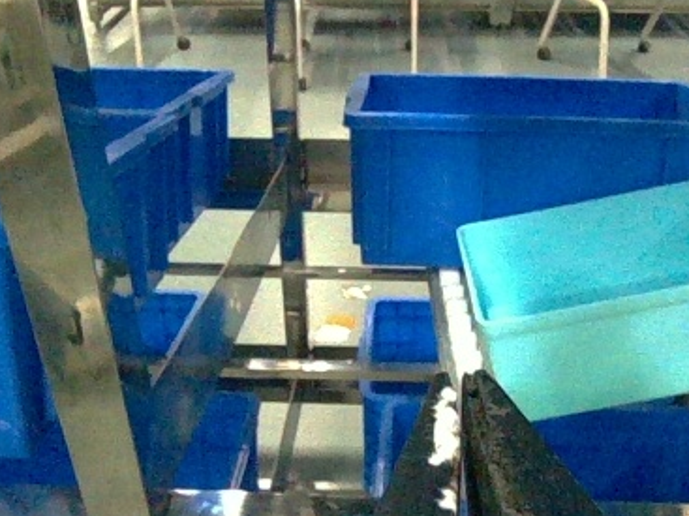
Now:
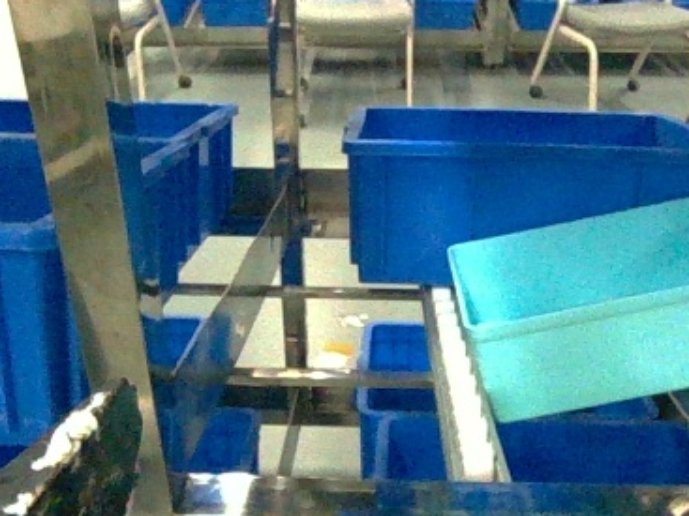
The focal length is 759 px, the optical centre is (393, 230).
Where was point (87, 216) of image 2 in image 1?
[39, 210]
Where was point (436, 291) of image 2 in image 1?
[444, 274]
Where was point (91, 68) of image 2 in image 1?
[35, 37]
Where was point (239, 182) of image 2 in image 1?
[235, 153]
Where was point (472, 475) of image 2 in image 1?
hidden
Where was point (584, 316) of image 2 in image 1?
[607, 310]
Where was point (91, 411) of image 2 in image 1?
on the gripper
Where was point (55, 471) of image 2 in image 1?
on the gripper
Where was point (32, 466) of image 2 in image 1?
on the gripper
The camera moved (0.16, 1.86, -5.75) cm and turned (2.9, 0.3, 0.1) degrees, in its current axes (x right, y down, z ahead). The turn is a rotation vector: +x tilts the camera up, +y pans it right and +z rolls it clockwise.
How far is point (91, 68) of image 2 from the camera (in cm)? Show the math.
Match in image 1: (35, 37)
Lens distortion: small
Without the rotation = (35, 37) rotated by (-2.9, -0.3, -0.1) degrees = (34, 78)
Shift in x = 34 − 91 = -57 px
Pixels from centre = 34 − 393 = -359 px
Depth = (focal length × move right − pixels from centre × move ahead) ÷ shift = (759 × 0.16 − (-359) × (-5.75)) ÷ (-57) = (121.44 − 2064.25) ÷ (-57) = -1942.81 ÷ (-57) = 34.1 cm
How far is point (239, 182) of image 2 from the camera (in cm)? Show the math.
Match in image 1: (235, 153)
Lens distortion: small
Without the rotation = (235, 153) rotated by (-2.9, -0.3, -0.1) degrees = (231, 192)
Shift in y = 192 − 182 = 10 px
Pixels from centre = 192 − 230 = -38 px
Depth = (focal length × move down − pixels from centre × move ahead) ÷ shift = (759 × 1.86 − (-38) × (-5.75)) ÷ 10 = (1411.74 − 218.5) ÷ 10 = 1193.24 ÷ 10 = 119.3 cm
